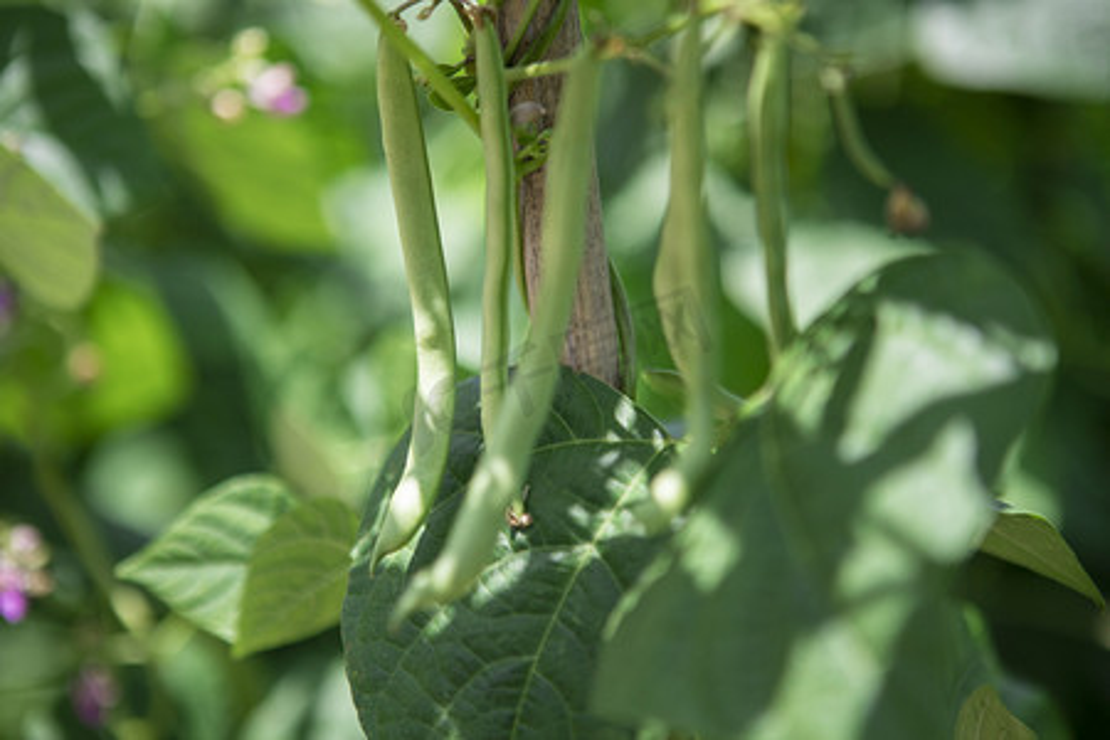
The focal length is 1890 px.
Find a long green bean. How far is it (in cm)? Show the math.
Position in the image: (536, 356)
Endpoints: (457, 598), (595, 55)
Apparent span = sqrt((595 - 457)**2 + (598 - 55)**2) = 560 px
Real span ~ 11.4 cm
Distance from the camera = focal length * real span / apparent span = 1890 * 11.4 / 560 = 38.5 cm
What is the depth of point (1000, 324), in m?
0.382
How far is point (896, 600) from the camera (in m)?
0.352
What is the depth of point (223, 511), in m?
0.558
